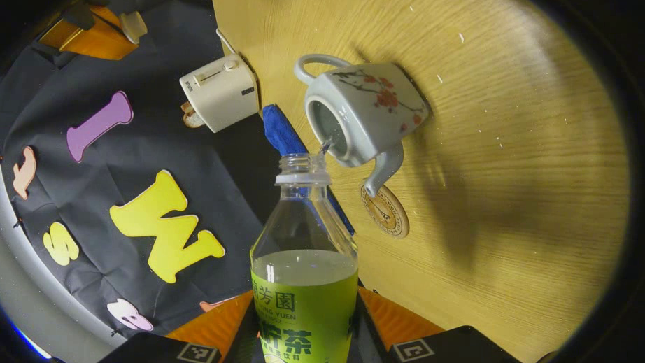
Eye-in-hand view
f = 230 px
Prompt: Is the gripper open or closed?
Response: Closed around a bottle

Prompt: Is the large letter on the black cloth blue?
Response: No, the large letter on the black cloth is yellow.

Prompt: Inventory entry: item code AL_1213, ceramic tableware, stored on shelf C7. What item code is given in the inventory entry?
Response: The item code given is AL_1213.

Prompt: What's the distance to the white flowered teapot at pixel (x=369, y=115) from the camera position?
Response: 0.101 m.

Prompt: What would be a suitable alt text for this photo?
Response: A gripper holds a green-labelled plastic bottle near a tipped white teapot with a floral design, beside colourful letters on a black cloth.

